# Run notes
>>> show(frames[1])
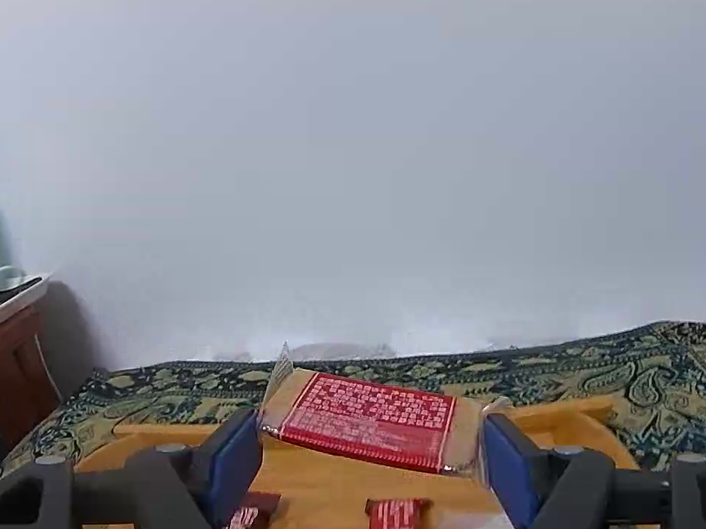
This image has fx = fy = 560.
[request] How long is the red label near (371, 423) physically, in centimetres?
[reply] 4.3
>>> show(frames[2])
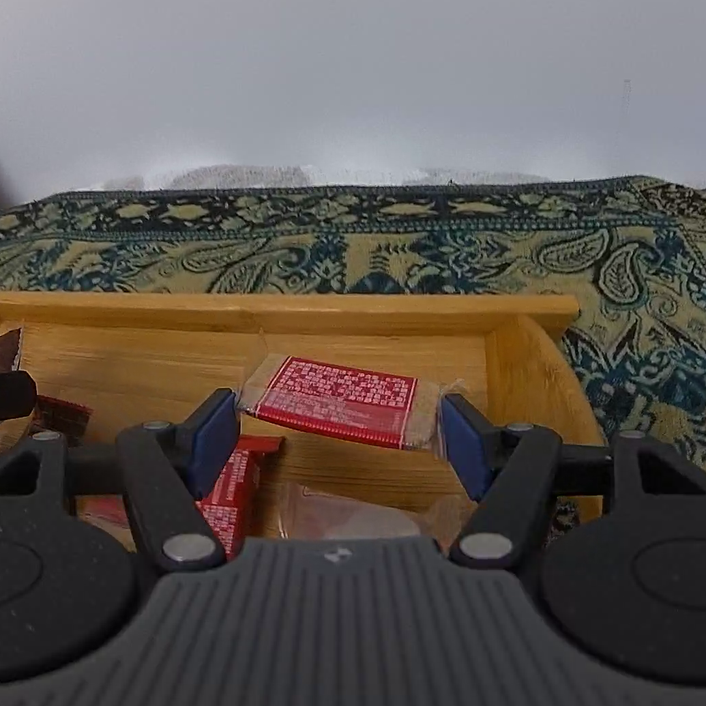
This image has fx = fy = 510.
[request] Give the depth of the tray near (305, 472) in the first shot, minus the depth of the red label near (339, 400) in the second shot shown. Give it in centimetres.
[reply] 21.7
